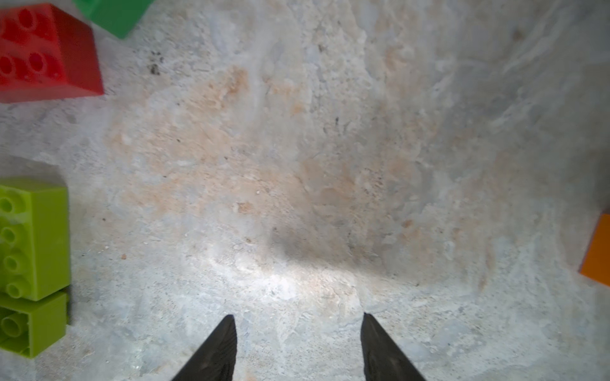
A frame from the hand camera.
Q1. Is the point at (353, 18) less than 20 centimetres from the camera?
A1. Yes

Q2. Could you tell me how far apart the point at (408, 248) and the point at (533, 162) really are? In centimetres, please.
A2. 7.3 centimetres

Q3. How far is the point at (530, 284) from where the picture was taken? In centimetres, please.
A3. 12.0 centimetres

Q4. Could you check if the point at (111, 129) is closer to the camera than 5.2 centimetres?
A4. No

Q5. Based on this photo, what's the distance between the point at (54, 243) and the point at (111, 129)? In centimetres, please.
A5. 7.7 centimetres

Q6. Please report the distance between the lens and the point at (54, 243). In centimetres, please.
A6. 13.3 centimetres

